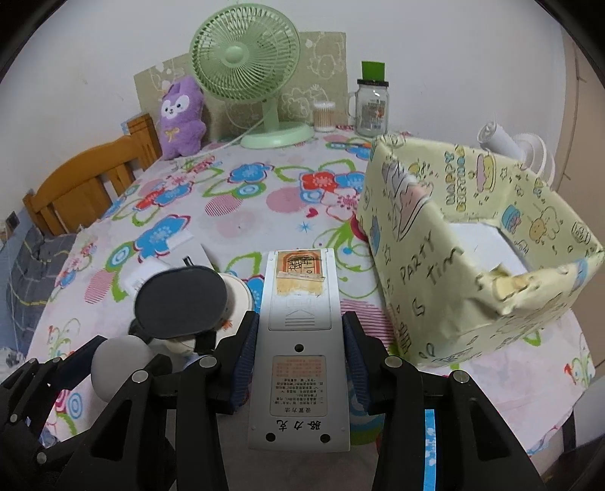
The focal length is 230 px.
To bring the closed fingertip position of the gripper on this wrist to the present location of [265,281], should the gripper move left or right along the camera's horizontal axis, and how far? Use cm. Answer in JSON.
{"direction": "left", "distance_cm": 2.2}

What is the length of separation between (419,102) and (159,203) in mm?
708

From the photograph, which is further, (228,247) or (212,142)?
(212,142)

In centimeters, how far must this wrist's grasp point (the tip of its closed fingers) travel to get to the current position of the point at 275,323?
2.0

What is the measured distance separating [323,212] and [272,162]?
184 mm

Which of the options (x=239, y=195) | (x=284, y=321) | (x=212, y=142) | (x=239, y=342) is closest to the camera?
(x=239, y=342)

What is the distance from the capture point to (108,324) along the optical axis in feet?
0.555

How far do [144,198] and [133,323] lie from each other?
290 millimetres

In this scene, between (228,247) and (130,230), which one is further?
(130,230)

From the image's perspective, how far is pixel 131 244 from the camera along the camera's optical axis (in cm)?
25.6

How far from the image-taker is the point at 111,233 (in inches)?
11.21

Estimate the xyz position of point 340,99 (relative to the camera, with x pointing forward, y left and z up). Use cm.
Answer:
(51.5, -10.8, 43.0)

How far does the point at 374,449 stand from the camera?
3.86 inches

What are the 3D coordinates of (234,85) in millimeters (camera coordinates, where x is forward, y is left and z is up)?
(325, 120, 314)

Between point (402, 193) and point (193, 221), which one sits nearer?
point (402, 193)

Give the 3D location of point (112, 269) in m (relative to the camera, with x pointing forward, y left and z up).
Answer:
(0.226, 0.240, -0.013)

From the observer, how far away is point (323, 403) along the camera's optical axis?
3.35 inches

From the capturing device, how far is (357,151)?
0.404 m

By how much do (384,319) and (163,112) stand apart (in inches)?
25.55

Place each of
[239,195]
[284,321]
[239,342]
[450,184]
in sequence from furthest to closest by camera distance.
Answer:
[239,195] > [450,184] > [284,321] > [239,342]

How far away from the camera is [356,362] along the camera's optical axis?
8.7cm

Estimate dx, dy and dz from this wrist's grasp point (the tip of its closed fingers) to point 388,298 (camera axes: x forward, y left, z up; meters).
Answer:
(0.024, -0.060, 0.009)

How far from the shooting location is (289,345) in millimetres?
106

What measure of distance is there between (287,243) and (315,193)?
10.1 centimetres

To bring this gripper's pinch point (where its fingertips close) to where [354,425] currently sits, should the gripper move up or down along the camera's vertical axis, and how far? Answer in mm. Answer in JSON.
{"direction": "down", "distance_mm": 64}

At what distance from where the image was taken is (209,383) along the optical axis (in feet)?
0.222

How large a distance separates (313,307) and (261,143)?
0.432 metres
